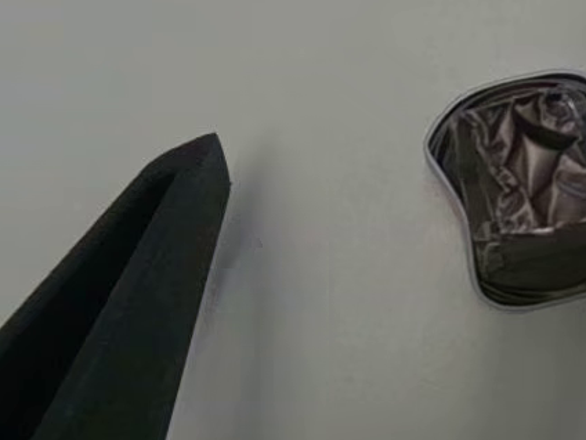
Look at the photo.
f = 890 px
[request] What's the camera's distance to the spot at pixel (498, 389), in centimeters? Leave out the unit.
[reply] 12.9
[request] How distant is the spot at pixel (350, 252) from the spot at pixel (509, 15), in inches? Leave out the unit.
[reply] 1.7
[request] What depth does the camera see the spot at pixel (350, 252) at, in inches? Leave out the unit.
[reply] 5.4
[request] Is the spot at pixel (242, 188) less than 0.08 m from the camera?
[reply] nope
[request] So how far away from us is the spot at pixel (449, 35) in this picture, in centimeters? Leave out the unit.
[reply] 13.8
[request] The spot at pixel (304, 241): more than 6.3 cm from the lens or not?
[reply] yep
